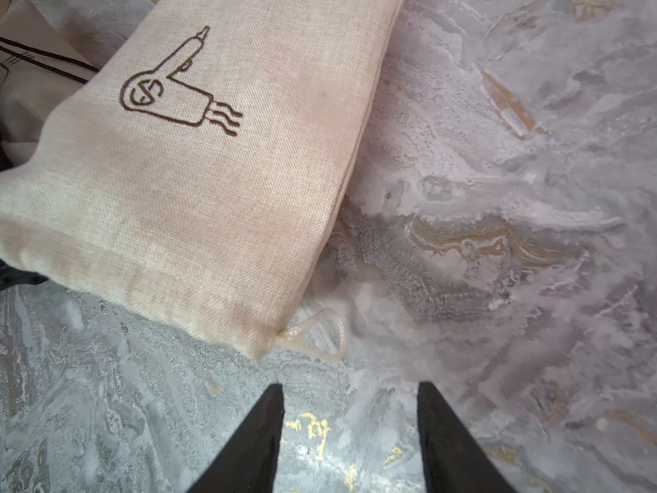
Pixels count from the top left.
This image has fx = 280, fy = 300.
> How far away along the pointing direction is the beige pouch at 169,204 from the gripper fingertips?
Counting only the direction the gripper points, the beige pouch at 169,204 is ahead of the jaw tips by 6.8 cm.
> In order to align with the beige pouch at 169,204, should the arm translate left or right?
To line up with the beige pouch at 169,204, the gripper must shift left.
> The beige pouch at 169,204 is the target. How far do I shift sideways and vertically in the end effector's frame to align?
The sideways and vertical offset from the gripper's axis to the beige pouch at 169,204 is 8.9 cm left and 4.2 cm up.
